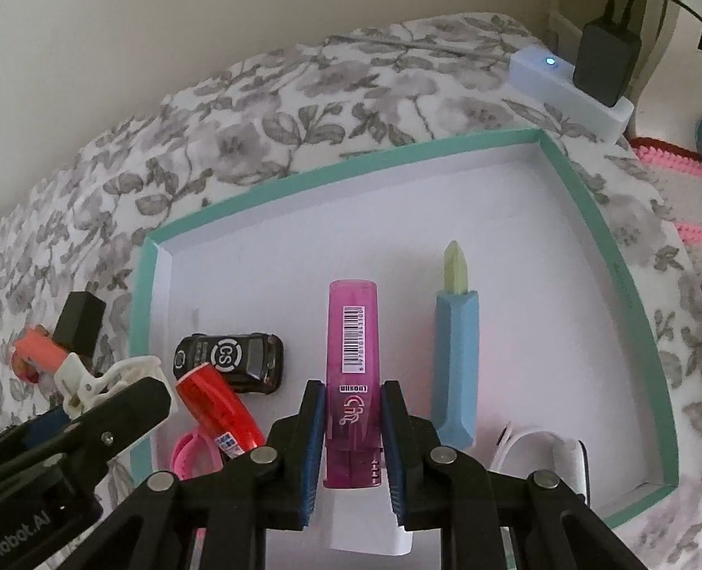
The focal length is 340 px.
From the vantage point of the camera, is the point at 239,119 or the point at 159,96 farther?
the point at 159,96

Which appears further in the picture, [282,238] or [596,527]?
[282,238]

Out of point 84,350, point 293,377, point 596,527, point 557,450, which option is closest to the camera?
point 596,527

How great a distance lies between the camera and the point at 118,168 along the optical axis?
0.337m

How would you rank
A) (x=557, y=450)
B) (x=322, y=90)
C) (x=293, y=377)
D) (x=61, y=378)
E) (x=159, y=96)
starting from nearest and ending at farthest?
(x=61, y=378), (x=557, y=450), (x=293, y=377), (x=322, y=90), (x=159, y=96)

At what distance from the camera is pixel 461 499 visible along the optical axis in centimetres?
5.9

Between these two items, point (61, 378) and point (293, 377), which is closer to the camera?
point (61, 378)

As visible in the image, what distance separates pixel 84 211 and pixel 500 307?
42.6 centimetres

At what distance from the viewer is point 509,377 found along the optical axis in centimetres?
15.7

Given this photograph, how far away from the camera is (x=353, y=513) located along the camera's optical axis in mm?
123

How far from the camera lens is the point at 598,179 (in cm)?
19.4

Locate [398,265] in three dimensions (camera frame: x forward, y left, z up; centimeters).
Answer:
(19.7, -2.7, 1.2)

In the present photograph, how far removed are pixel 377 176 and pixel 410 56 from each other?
19.0 cm

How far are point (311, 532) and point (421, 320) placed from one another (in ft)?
0.427

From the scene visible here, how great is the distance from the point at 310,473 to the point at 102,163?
1.628 feet

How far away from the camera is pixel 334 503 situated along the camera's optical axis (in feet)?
0.413

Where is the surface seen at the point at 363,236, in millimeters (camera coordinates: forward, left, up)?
(209, -8, 30)

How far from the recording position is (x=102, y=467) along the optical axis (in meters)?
0.079

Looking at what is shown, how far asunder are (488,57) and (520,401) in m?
0.325

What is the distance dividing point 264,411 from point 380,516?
0.088m

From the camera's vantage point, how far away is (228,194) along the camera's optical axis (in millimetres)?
258

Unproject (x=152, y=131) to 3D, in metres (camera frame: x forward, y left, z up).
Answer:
(0.349, 0.250, 0.198)

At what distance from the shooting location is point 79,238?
302 mm
